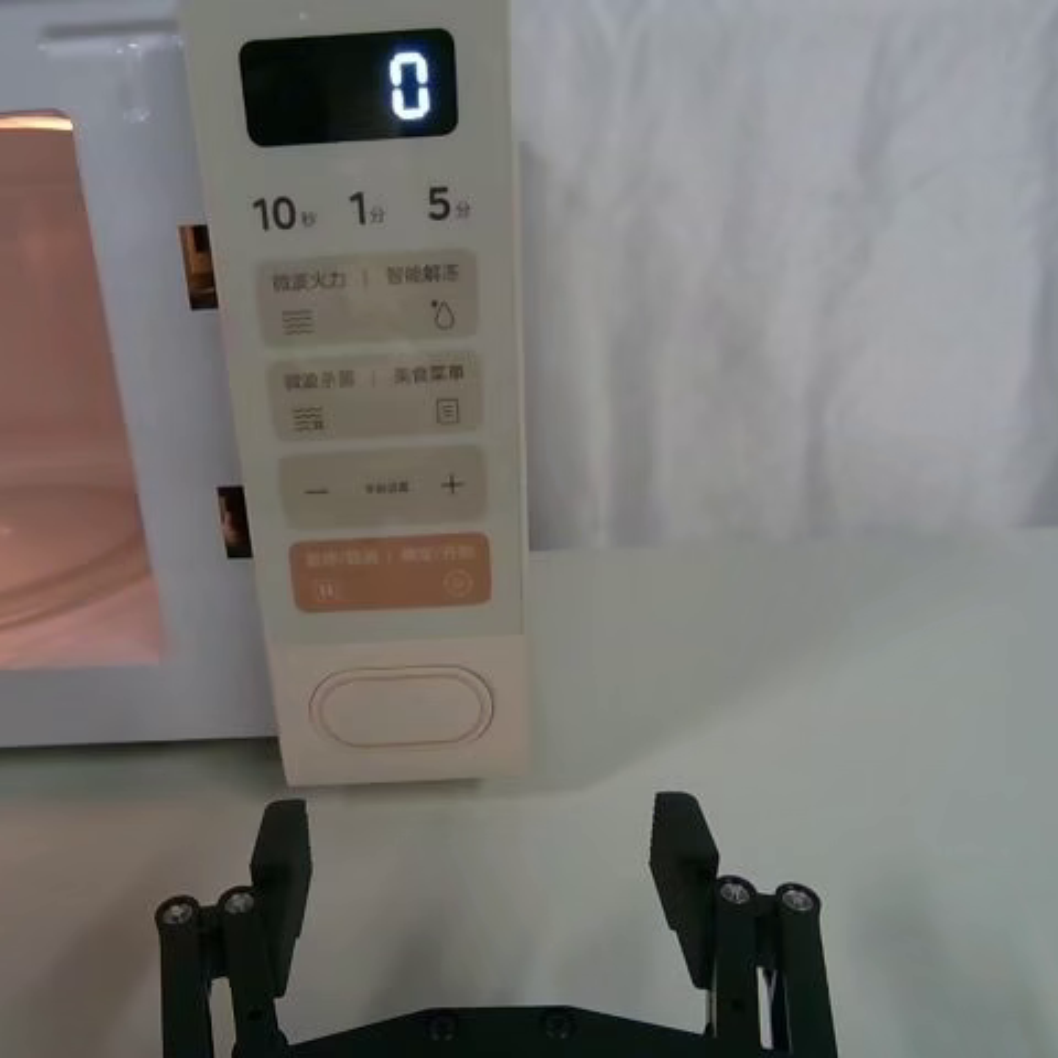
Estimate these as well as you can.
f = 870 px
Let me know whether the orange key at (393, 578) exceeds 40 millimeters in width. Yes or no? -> no
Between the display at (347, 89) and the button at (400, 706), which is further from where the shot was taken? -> Of the button at (400, 706) and the display at (347, 89), the one sitting further away is the button.
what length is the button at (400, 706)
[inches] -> Taking its longest dimension, the button at (400, 706) measures about 2.2 inches.
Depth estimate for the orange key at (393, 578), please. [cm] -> The orange key at (393, 578) appears at a camera distance of 25.5 centimeters.
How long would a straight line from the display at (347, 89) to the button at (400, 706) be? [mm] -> distance from the display at (347, 89) to the button at (400, 706) is roughly 173 millimeters
